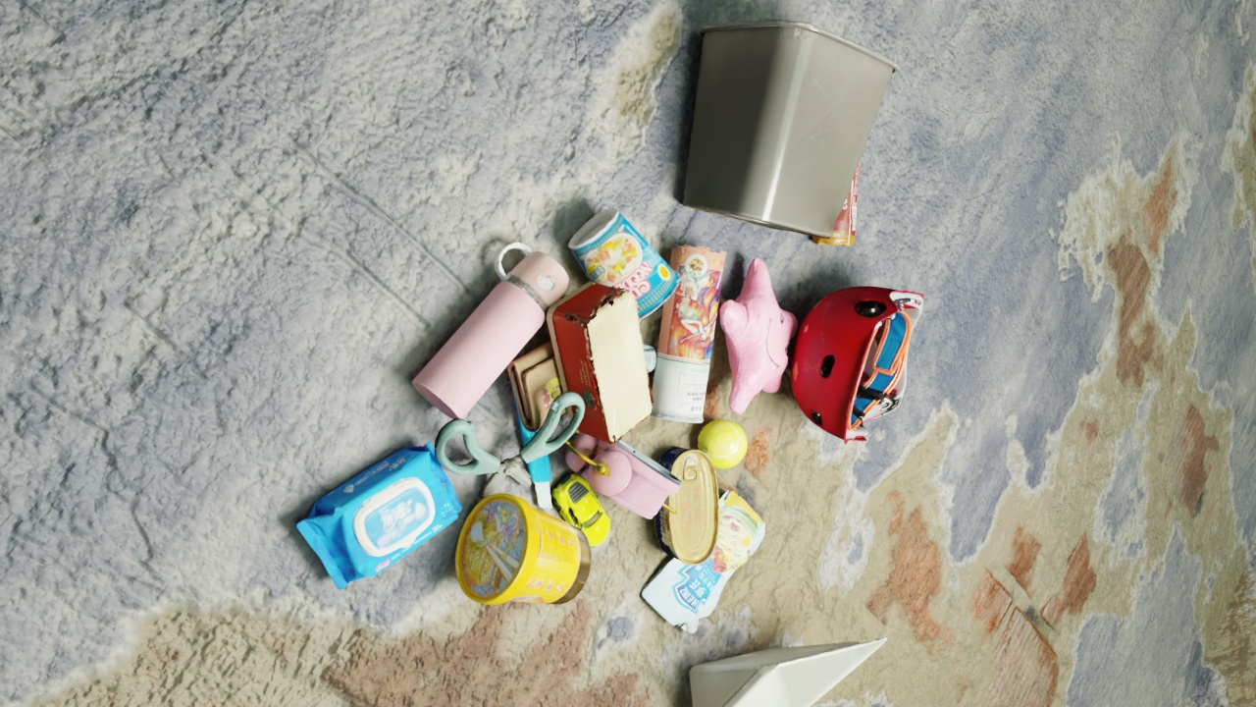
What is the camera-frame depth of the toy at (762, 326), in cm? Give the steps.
Edges: (756, 258), (772, 393)
Physical size parallel to the image plane ≈ 18.1 cm
Apparent size = √((772 - 756)² + (393 - 258)²) = 136 px
Focal length ≈ 900 px
Depth = focal length × physical size / apparent size = 900 × 18.1 / 136 = 119.8 cm
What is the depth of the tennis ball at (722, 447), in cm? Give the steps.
Edges: (696, 444), (748, 444)
Physical size parallel to the image plane ≈ 6.8 cm
Apparent size = 748 - 696 = 52 px
Depth = focal length × physical size / apparent size = 900 × 6.8 / 52 = 117.7 cm
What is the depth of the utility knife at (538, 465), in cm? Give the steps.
Edges: (517, 403), (543, 509)
Physical size parallel to the image plane ≈ 12.6 cm
Apparent size = √((543 - 517)² + (509 - 403)²) = 109 px
Depth = focal length × physical size / apparent size = 900 × 12.6 / 109 = 104.0 cm
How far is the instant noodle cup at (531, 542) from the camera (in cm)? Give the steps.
Edges: (455, 550), (591, 550)
Physical size parallel to the image plane ≈ 15.1 cm
Apparent size = 591 - 455 = 136 px
Depth = focal length × physical size / apparent size = 900 × 15.1 / 136 = 99.9 cm
